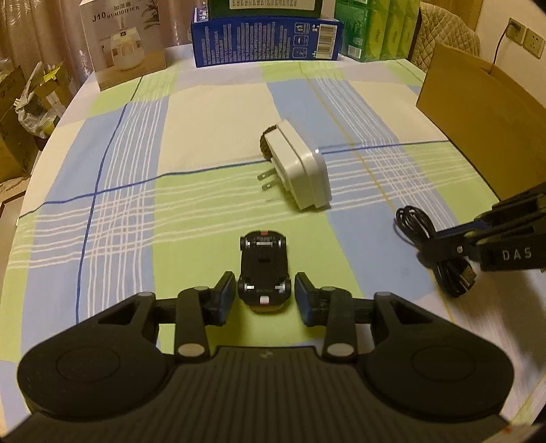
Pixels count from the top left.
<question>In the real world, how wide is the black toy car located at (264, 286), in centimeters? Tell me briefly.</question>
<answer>Probably around 2.9 centimetres.</answer>
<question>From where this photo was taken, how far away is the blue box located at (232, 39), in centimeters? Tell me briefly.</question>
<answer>I'd say 36.2 centimetres.</answer>
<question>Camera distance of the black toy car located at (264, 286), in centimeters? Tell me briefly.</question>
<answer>About 14.8 centimetres from the camera.</answer>
